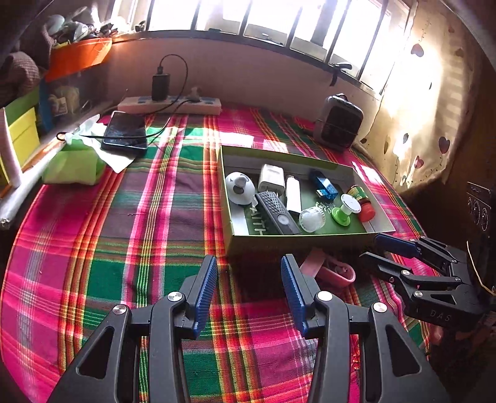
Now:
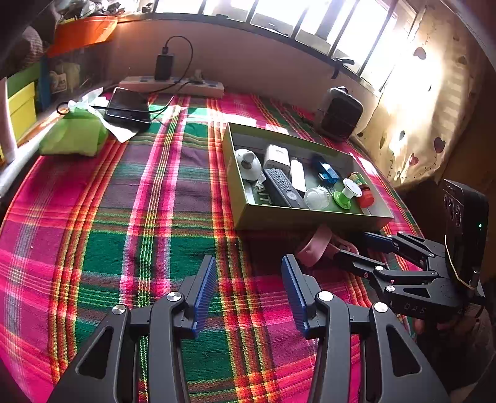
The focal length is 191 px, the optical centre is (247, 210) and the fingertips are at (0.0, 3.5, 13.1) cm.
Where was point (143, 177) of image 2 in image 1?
[139, 206]
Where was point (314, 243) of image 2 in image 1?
[305, 268]
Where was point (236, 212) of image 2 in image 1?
[227, 240]
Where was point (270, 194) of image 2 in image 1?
[263, 218]
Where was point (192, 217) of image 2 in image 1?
[185, 246]
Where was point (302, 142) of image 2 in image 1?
[298, 159]
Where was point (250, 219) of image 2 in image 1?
[239, 247]
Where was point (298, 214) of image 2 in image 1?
[287, 240]
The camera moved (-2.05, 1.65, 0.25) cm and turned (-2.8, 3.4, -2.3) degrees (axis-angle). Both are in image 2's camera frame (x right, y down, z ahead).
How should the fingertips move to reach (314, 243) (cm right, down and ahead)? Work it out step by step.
Same point in image 1: (305, 268)
Lens distortion: small
With the camera's turn undone = (305, 268) rotated by (2.8, -3.4, 2.3) degrees = (290, 259)
Parallax in x = 290 - 314 = -24 px
Pixels from centre = 290 - 247 = 43 px
Depth = (focal length × move right - pixels from centre × move ahead) / parallax = (191 × (-2.05) - 43 × 0.25) / (-24) = (-391.55 - 10.75) / (-24) = -402.3 / (-24) = 16.8 cm
Right of the camera ≈ 6.3 cm
Down from the camera ≈ 3.0 cm
From the fingertips = (right, down, depth) - fingertips = (6.3, 3.0, 16.8) - (0.0, 3.5, 13.1) = (6.3, -0.5, 3.7) cm
Between the fingers? no
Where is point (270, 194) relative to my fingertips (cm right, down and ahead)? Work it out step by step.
Same point in image 1: (263, 218)
Lens distortion: small
With the camera's turn undone = (263, 218) rotated by (2.8, -3.4, 2.3) degrees = (251, 209)
Parallax in x = 251 - 270 = -19 px
Pixels from centre = 251 - 247 = 4 px
Depth = (focal length × move right - pixels from centre × move ahead) / parallax = (191 × (-2.05) - 4 × 0.25) / (-19) = (-391.55 - 1) / (-19) = -392.55 / (-19) = 20.7 cm
Right of the camera = (x - centre x) × depth / focal length = (270 - 247) × 20.7 / 191 = 2.5 cm
Down from the camera = (y - centre y) × depth / focal length = (194 - 210) × 20.7 / 191 = -1.7 cm
From the fingertips = (right, down, depth) - fingertips = (2.5, -1.7, 20.7) - (0.0, 3.5, 13.1) = (2.5, -5.2, 7.6) cm
Between the fingers? no
